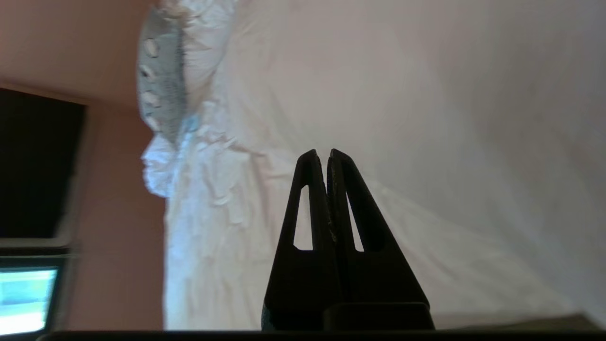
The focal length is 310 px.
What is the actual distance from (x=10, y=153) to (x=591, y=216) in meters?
3.11

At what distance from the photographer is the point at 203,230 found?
112.4 centimetres

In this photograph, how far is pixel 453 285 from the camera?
33.8 centimetres

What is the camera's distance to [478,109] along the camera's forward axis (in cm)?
32.2

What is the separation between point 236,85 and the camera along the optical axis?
39.17 inches

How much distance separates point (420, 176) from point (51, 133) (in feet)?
9.88

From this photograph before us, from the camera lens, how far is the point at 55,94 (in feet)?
8.60

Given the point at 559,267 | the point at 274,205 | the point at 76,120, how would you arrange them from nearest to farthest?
the point at 559,267 → the point at 274,205 → the point at 76,120

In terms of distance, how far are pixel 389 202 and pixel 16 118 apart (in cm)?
310.1

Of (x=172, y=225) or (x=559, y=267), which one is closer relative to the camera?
(x=559, y=267)

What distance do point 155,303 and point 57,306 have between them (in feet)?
1.90

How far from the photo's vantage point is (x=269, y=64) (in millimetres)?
785

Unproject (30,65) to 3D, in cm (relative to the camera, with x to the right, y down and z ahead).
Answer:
(-215.1, -83.1, 236.9)

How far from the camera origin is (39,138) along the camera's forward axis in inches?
93.10

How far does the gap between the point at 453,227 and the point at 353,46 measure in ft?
1.07

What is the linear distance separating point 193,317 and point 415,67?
1.11m

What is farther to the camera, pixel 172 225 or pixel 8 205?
pixel 8 205

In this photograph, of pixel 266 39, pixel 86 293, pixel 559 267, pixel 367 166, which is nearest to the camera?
pixel 559 267

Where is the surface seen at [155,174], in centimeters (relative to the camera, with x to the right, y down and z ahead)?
(-86.7, 1.6, 177.6)

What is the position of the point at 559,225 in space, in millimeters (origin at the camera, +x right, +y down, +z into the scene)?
(224, 48, 263)

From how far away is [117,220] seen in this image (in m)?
2.38

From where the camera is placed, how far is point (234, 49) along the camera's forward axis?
1.05 metres

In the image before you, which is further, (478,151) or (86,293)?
(86,293)
